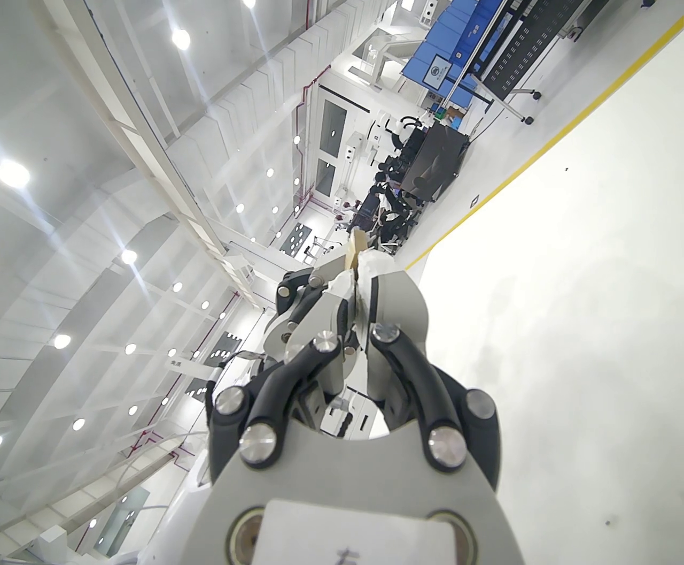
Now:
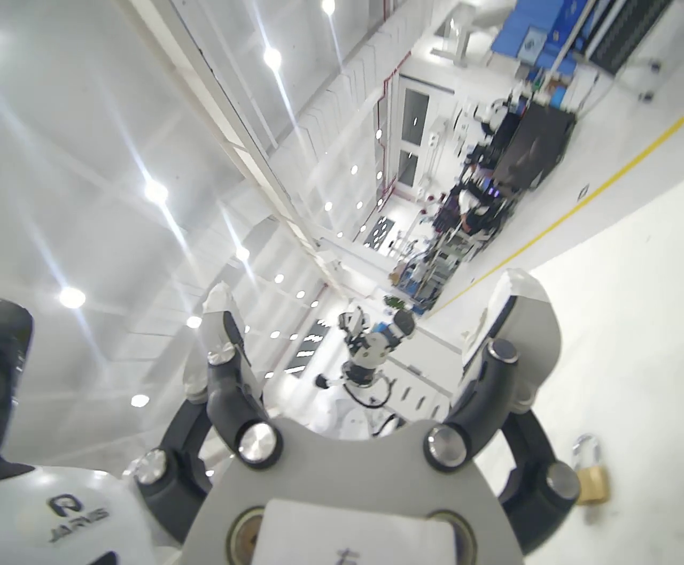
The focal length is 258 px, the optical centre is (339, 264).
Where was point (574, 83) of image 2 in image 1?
[468, 113]
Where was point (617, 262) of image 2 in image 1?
[535, 206]
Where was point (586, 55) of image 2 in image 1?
[481, 79]
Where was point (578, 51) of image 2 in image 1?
[475, 73]
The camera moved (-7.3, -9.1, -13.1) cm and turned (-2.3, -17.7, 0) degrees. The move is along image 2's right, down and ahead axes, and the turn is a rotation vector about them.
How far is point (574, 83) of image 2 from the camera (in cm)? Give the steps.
Same point in image 1: (468, 113)
Lens distortion: too large to triangulate
Depth ≈ 389.8 cm
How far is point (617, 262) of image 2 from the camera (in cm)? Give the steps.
Same point in image 1: (535, 206)
Lens distortion: too large to triangulate
Depth ≈ 37.5 cm
